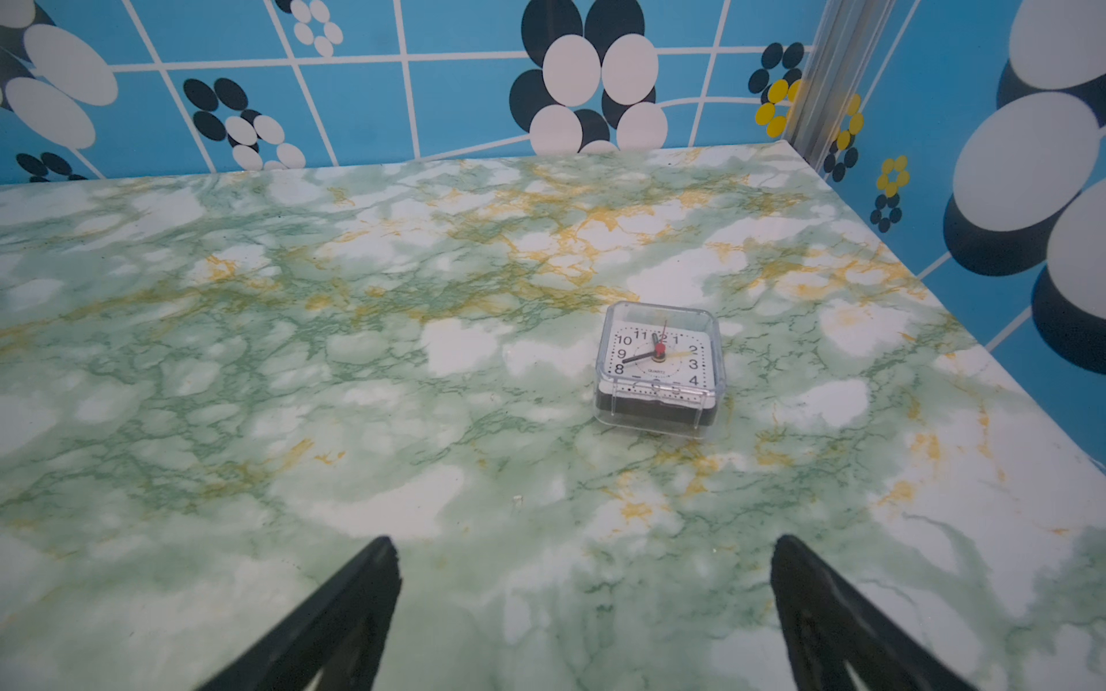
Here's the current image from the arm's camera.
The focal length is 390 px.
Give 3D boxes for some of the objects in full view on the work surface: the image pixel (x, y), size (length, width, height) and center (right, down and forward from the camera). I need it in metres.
clear square alarm clock: [659, 368]; [0.060, 0.058, 0.027]; [0.054, 0.011, 0.202] m

